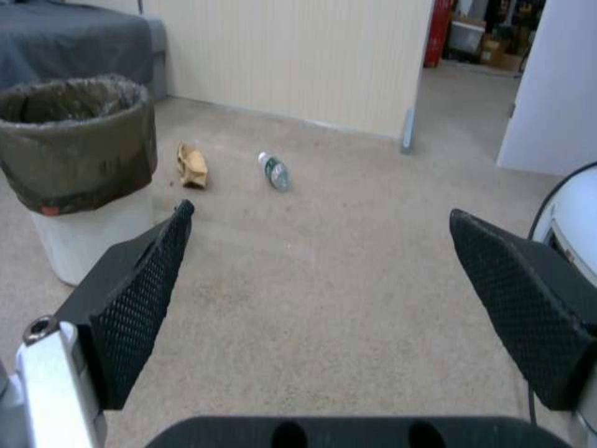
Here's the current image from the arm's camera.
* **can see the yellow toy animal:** 0
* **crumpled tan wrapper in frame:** 1
